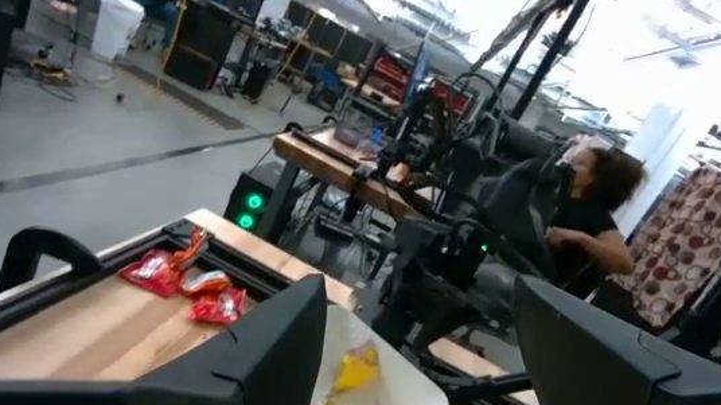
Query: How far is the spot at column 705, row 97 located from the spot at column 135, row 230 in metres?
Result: about 4.98 m
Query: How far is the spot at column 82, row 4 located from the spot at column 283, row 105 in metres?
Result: about 2.26 m
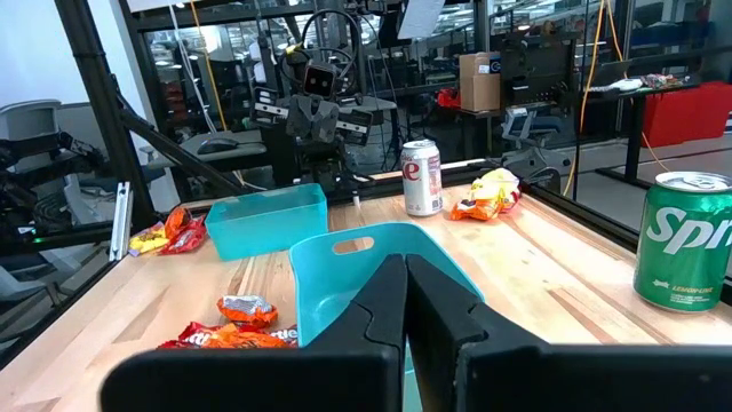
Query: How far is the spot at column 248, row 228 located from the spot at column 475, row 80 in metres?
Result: about 2.18 m
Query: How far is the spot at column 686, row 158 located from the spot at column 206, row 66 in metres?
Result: about 4.36 m
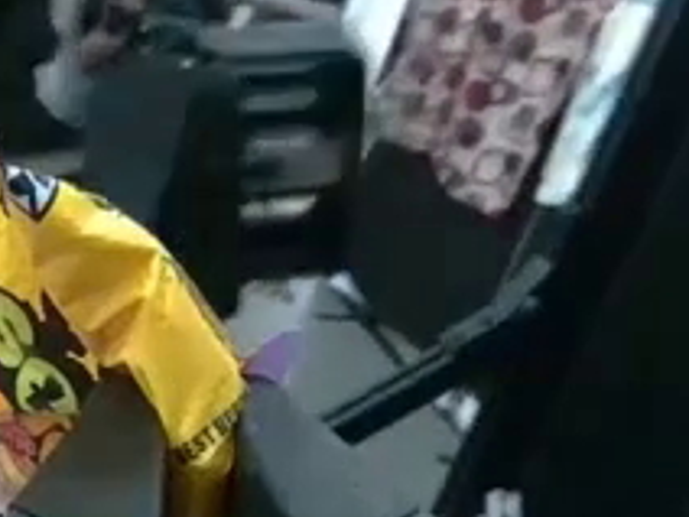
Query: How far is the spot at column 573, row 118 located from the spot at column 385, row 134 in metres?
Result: about 0.81 m
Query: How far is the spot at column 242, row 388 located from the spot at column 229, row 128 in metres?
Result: about 0.11 m
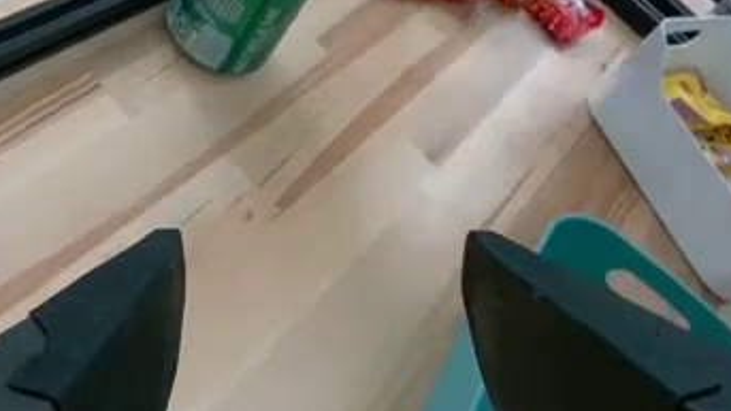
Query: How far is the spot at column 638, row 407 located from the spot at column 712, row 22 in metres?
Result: about 0.58 m
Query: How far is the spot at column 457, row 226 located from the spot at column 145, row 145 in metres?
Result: about 0.19 m
